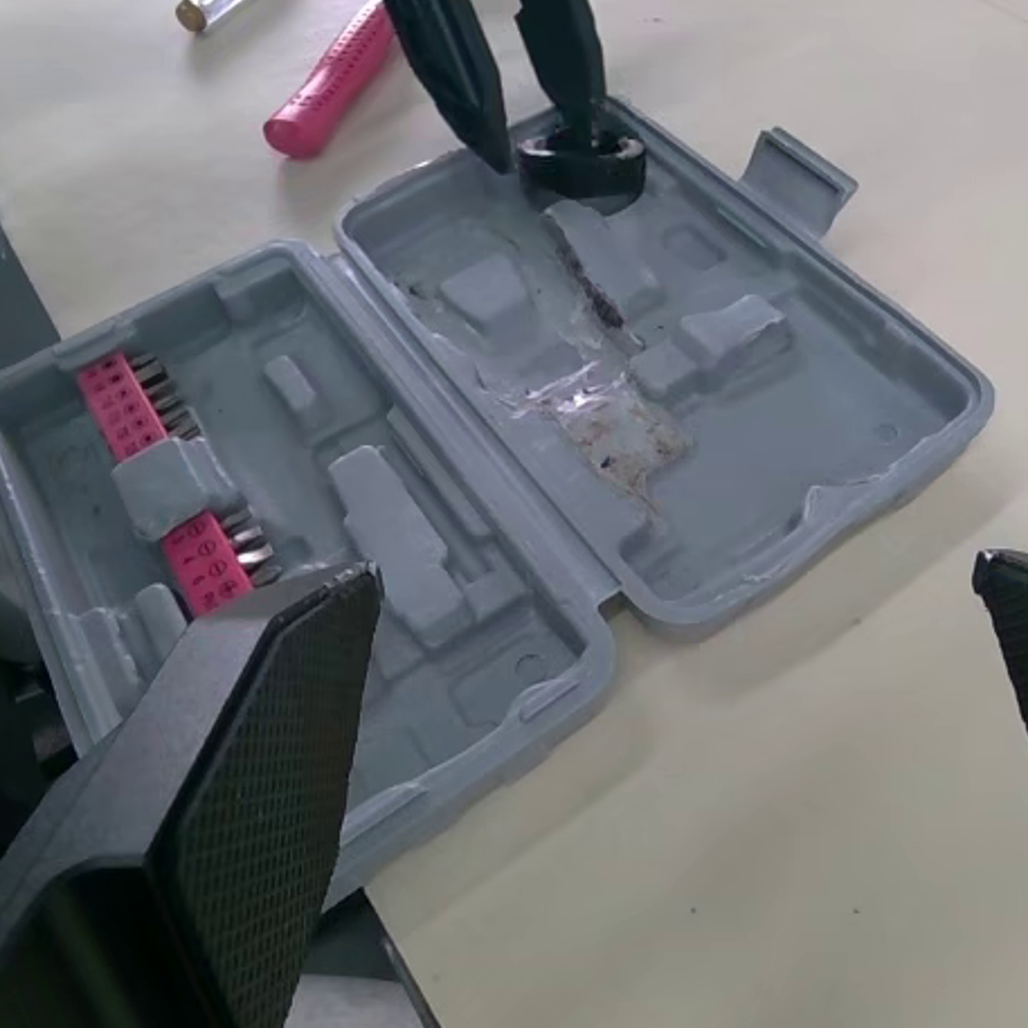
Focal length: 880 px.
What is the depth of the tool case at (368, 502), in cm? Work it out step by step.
Physical span ~ 26.2 cm
Edges: (61, 708), (850, 179)
Apparent span = sqrt((850 - 61)**2 + (708 - 179)**2) = 950 px
Depth = focal length * physical span / apparent span = 880 * 26.2 / 950 = 24.3 cm
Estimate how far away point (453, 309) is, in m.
0.296
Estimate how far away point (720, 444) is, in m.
0.257
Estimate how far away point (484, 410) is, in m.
0.256
